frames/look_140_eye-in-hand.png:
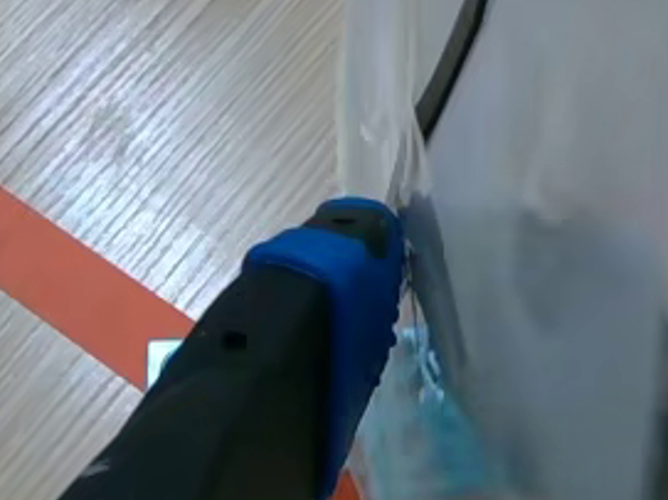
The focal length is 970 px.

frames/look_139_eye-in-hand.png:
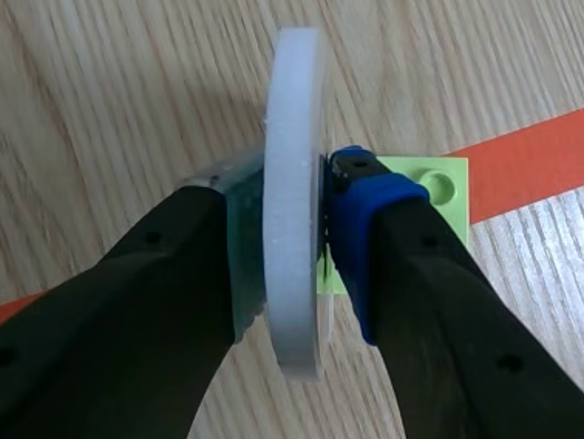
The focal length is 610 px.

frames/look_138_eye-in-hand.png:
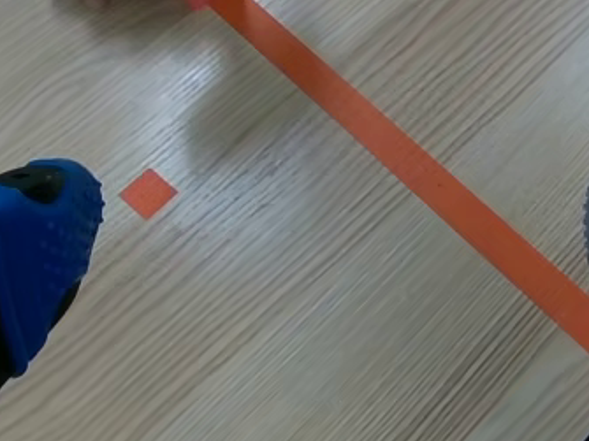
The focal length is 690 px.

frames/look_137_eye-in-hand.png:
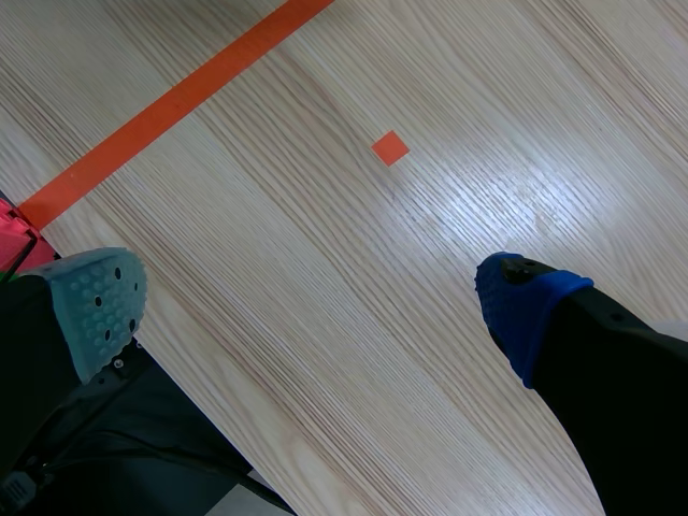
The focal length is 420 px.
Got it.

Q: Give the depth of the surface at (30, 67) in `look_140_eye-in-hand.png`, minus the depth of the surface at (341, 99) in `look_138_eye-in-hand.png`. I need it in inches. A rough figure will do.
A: -3
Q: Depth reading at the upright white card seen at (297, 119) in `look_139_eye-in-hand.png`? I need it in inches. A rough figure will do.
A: 4
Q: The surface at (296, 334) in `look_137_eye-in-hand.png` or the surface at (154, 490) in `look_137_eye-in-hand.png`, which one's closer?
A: surface at (296, 334) in `look_137_eye-in-hand.png`
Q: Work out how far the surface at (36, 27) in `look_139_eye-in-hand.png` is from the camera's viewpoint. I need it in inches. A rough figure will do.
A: 7
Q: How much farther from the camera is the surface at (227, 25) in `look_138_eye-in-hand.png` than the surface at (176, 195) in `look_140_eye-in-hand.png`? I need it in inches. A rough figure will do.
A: 4
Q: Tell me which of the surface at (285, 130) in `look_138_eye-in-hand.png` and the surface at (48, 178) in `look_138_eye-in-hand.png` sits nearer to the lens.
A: surface at (48, 178) in `look_138_eye-in-hand.png`
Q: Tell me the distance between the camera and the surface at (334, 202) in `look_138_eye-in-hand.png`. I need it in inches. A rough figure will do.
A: 13
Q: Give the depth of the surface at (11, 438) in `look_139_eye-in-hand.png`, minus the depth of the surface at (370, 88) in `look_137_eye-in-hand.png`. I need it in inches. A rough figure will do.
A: -9
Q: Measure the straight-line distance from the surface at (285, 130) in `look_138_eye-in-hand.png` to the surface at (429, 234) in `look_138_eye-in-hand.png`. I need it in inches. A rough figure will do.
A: 3
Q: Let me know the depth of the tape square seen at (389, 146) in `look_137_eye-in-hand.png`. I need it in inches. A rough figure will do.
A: 12
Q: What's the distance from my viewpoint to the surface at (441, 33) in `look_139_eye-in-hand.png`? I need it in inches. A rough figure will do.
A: 6
